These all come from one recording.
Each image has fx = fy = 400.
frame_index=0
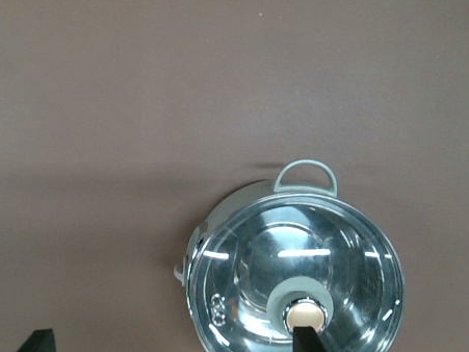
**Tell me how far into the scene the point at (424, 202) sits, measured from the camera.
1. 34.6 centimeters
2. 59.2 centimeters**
2

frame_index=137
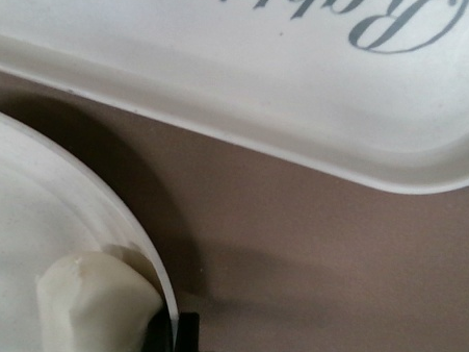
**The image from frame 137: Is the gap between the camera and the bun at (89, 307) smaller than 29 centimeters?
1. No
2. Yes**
2

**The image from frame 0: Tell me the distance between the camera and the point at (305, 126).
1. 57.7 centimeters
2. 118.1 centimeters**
1

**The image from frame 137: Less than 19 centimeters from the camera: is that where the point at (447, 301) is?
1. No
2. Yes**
2

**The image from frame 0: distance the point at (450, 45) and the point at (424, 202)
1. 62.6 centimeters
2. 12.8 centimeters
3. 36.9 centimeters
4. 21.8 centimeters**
4

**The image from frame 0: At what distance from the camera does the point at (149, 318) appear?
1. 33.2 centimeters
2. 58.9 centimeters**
2

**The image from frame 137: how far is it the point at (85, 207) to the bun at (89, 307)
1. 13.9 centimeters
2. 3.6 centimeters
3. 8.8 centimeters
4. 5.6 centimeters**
2

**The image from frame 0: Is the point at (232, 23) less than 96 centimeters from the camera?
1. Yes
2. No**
1

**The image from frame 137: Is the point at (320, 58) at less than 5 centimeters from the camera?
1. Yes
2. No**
2

